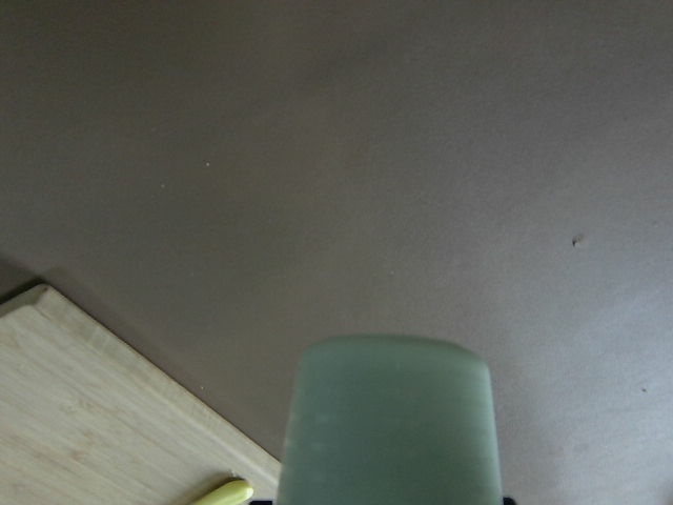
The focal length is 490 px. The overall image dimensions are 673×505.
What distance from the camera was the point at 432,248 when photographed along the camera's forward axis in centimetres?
23.3

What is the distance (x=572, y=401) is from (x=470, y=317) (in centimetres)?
11.0

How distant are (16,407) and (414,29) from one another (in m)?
0.307

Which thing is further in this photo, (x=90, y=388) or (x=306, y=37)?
(x=90, y=388)

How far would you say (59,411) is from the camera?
295 millimetres

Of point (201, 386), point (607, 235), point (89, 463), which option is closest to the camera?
point (607, 235)

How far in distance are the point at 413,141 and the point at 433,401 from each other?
10.2 cm

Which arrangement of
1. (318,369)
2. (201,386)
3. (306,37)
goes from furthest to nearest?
(201,386)
(306,37)
(318,369)

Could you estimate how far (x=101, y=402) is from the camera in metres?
0.287

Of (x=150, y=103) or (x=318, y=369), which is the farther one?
(x=150, y=103)

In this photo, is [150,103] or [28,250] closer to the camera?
[150,103]

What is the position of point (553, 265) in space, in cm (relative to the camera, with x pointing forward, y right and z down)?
(23.9, 10.6, 0.7)

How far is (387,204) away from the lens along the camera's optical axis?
0.217m

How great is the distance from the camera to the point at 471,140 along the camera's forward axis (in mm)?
197

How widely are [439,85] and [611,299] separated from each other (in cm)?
15.3

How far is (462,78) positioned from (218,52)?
0.090m

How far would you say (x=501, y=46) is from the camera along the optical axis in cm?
17.3

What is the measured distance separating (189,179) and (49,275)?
0.328ft

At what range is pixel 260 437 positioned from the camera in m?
0.342

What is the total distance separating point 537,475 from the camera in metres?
0.372

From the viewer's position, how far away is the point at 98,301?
25.8cm

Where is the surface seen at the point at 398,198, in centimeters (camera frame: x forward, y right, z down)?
(21.5, 2.7, -2.3)

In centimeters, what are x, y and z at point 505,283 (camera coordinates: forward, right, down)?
(24.6, 8.5, 1.7)
